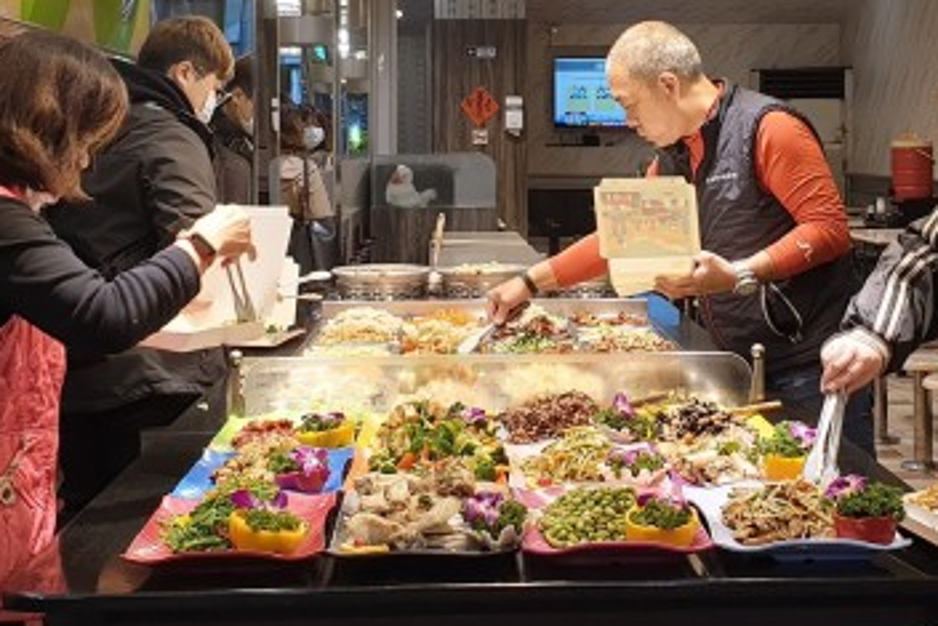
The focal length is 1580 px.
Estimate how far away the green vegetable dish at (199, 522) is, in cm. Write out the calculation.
Edges: (163, 531), (229, 531)
Real size: about 9.2 cm
Size in the image = 229 - 163 = 66 px
Distance from the camera = focal length * real size / size in the image = 1580 * 9.2 / 66 = 220.2 cm
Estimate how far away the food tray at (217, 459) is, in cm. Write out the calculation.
Edges: (185, 474), (349, 466)
Real size: about 28.5 cm
Size in the image = sqrt((349 - 185)^2 + (474 - 466)^2) = 164 px
Distance from the camera = focal length * real size / size in the image = 1580 * 28.5 / 164 = 274.6 cm
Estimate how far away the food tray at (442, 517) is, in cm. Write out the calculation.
Edges: (336, 521), (525, 521)
Real size: about 26.0 cm
Size in the image = 525 - 336 = 189 px
Distance from the camera = focal length * real size / size in the image = 1580 * 26.0 / 189 = 217.4 cm
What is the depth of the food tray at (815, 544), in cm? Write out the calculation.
Edges: (703, 518), (896, 526)
Real size: about 26.9 cm
Size in the image = sqrt((896 - 703)^2 + (526 - 518)^2) = 193 px
Distance from the camera = focal length * real size / size in the image = 1580 * 26.9 / 193 = 220.2 cm
